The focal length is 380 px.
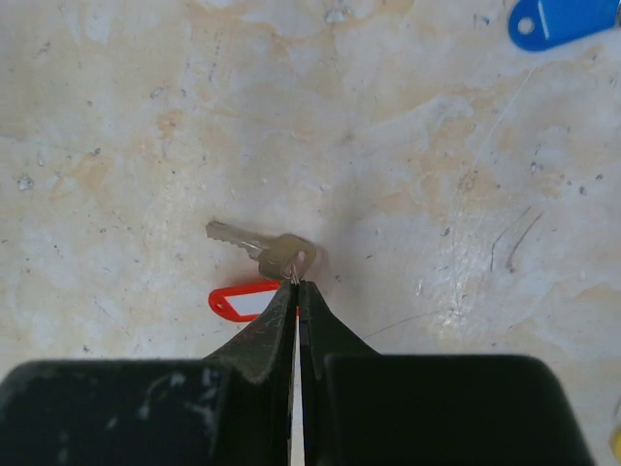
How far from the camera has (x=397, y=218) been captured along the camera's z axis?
0.163 meters

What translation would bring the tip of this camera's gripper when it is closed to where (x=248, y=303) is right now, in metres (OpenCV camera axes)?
(-0.024, 0.010, 0.025)

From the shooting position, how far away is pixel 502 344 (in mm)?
163

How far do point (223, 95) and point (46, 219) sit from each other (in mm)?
112

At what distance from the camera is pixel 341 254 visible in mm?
169

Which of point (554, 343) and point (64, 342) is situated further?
point (64, 342)

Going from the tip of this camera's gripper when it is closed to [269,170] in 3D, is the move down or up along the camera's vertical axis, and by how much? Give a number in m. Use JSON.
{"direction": "up", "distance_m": 0.049}

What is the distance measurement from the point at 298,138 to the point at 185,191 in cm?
5.8

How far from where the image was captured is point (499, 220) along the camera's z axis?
0.156 m

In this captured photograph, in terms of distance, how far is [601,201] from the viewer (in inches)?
5.86

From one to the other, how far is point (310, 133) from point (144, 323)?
124 mm

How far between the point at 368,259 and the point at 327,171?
4.2 centimetres

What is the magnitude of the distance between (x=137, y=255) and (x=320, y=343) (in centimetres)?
13.4

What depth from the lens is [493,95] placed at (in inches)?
5.91

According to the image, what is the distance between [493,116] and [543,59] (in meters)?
0.027

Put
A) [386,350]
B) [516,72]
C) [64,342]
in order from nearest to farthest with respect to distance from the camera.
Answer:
[516,72], [386,350], [64,342]

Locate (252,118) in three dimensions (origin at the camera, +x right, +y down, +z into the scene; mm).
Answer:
(-25, -51, 167)

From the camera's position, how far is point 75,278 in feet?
0.632

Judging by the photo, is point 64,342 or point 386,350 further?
point 64,342

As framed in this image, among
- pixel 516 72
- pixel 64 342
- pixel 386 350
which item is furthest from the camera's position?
pixel 64 342

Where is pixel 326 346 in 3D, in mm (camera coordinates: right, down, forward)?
(4, 24, 83)

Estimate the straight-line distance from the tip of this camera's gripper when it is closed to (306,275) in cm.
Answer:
2.4

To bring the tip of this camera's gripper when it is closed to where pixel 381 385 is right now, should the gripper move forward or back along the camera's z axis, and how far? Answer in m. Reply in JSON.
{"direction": "back", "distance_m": 0.116}

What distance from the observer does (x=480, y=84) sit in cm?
15.0

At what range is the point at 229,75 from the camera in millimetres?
166

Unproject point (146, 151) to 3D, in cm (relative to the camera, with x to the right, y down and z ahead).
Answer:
(-7.7, -3.9, 17.7)

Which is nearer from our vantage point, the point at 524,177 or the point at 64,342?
the point at 524,177
